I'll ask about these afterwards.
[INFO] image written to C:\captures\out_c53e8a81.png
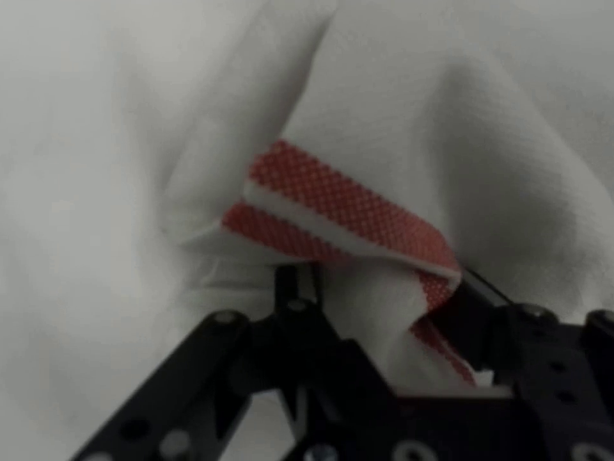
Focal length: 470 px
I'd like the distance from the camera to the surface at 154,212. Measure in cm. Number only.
16.8
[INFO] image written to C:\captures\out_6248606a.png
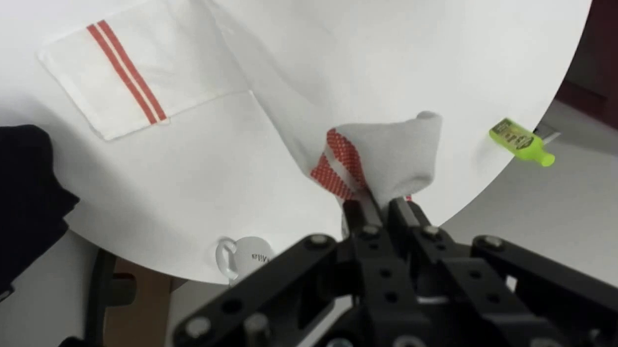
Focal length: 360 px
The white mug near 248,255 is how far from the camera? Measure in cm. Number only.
65.6
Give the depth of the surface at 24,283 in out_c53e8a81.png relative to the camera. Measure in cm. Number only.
17.3
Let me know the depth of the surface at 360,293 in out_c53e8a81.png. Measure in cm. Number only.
14.7
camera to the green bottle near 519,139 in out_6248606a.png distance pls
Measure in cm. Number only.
60.9
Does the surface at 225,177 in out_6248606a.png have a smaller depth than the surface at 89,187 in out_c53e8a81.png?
No
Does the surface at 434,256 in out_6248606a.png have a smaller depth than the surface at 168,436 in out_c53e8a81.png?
No
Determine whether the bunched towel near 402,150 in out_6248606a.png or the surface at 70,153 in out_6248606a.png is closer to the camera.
bunched towel near 402,150 in out_6248606a.png
